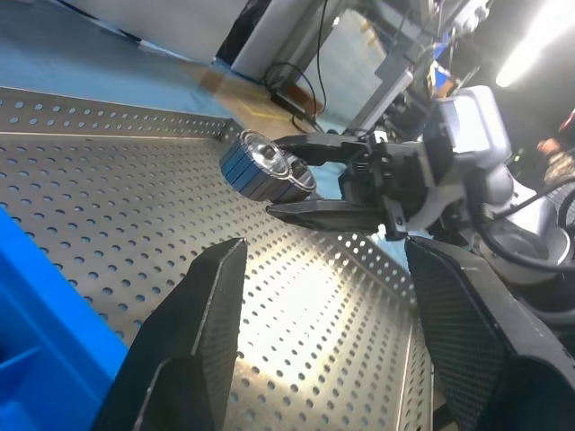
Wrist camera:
[request] How wide is the metal roller at pixel (x=256, y=168) from the gripper's point of view? Give it in millimeters.
[reply] 41 millimetres
[request] What is the depth value of the metal roller at pixel (x=256, y=168)? Give it in millimeters.
[reply] 195 millimetres
